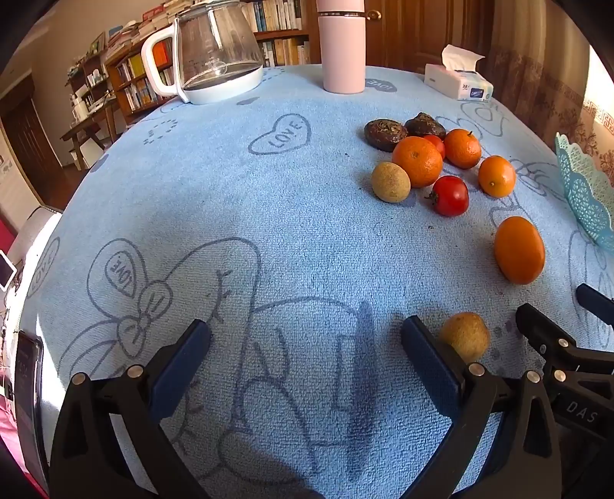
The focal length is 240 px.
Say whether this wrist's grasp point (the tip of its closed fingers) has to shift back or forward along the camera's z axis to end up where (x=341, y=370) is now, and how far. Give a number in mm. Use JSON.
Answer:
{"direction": "back", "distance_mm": 36}

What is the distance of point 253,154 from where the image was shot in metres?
0.194

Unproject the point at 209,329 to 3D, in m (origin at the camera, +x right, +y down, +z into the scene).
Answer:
(-0.048, 0.039, 0.109)

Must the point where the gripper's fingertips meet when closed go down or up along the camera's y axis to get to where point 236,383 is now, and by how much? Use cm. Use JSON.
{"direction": "down", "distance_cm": 2.4}

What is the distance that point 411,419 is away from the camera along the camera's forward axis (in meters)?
0.077

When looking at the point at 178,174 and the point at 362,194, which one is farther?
the point at 178,174

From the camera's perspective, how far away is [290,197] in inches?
6.27

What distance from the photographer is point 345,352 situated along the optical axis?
0.100m

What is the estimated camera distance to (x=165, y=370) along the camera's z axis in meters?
0.065

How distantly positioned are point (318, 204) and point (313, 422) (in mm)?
127

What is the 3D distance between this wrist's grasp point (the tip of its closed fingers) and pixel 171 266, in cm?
8.8

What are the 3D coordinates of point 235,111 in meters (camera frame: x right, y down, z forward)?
(-0.088, -0.182, 0.255)

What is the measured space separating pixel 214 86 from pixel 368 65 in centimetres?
107.6

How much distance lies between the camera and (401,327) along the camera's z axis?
10.2 centimetres

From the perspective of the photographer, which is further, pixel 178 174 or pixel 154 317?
pixel 178 174

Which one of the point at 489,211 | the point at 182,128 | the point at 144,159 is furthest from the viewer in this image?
the point at 182,128

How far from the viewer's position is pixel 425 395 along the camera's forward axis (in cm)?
8.3

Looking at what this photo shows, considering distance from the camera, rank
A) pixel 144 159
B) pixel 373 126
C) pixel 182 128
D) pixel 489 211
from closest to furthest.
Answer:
pixel 489 211
pixel 373 126
pixel 144 159
pixel 182 128

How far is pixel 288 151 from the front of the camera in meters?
0.193

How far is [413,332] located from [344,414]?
0.153 ft

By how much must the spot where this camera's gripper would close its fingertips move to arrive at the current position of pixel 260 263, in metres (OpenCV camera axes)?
(-0.024, -0.029, 0.000)

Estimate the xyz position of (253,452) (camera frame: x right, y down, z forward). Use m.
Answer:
(-0.022, 0.087, 0.073)

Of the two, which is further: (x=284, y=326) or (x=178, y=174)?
(x=178, y=174)

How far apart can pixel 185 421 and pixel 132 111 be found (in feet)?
7.062

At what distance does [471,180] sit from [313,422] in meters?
0.215

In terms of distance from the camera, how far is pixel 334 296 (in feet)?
0.382

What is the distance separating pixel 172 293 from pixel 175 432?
0.258ft
